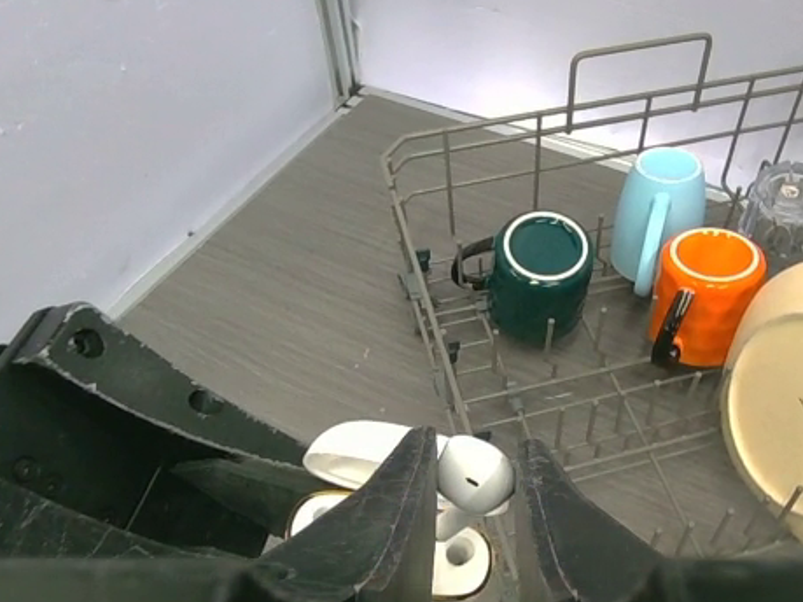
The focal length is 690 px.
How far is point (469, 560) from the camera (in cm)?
17.9
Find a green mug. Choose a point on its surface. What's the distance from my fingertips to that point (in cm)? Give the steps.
Where the fingertips would meet: at (474, 458), depth ~ 14.9 cm
Green mug: at (537, 280), depth ~ 53.9 cm
Ahead = object depth - fingertip depth = 53.9 - 14.9 = 39.0 cm
Right of the fingertips ~ 4.3 cm
Down from the fingertips ~ -9.2 cm
Straight-line distance = sqrt(ahead**2 + right**2 + down**2) = sqrt(39.0**2 + 4.3**2 + (-9.2)**2) = 40.3 cm
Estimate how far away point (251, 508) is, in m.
0.21
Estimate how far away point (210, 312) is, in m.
0.68
